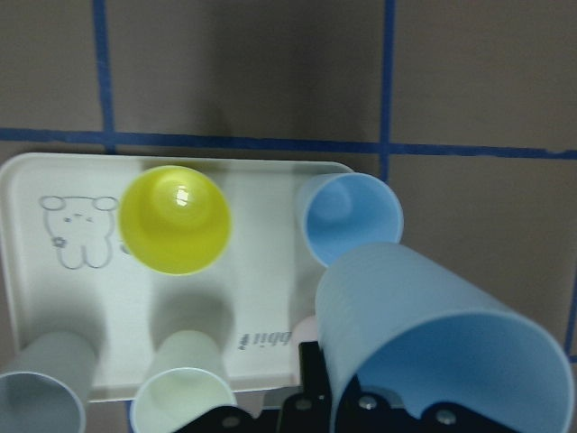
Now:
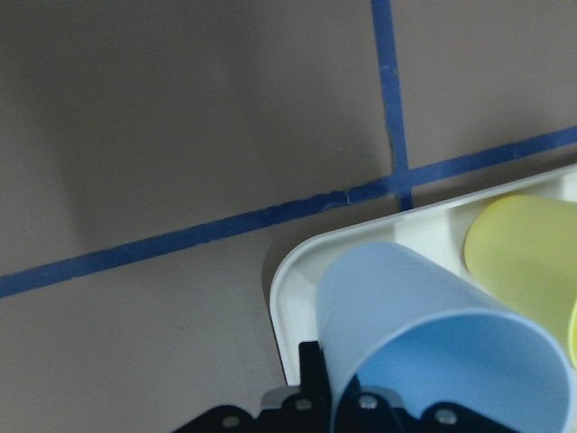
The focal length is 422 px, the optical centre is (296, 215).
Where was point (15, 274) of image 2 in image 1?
out of view
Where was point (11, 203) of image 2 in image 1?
out of view
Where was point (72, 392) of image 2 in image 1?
out of view
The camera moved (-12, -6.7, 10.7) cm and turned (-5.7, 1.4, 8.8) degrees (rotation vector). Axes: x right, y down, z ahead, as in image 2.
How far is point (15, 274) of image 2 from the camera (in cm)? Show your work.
Match in image 1: out of view, so can't triangulate
Depth ≈ 19.5 cm
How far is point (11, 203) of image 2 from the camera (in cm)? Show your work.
Match in image 1: out of view, so can't triangulate
Depth ≈ 18.6 cm
